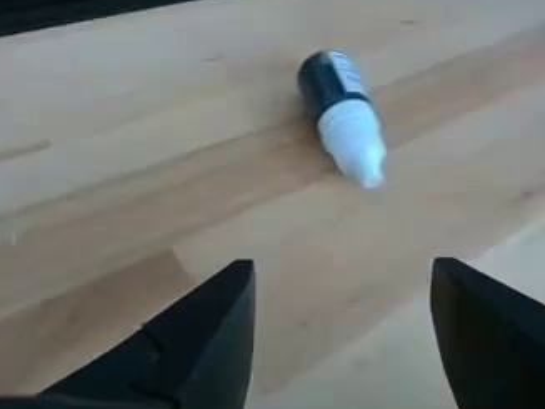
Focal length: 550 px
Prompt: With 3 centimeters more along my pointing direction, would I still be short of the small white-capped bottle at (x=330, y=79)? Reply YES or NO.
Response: YES

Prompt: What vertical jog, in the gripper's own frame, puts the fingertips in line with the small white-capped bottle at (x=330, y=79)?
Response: up by 3.1 centimeters

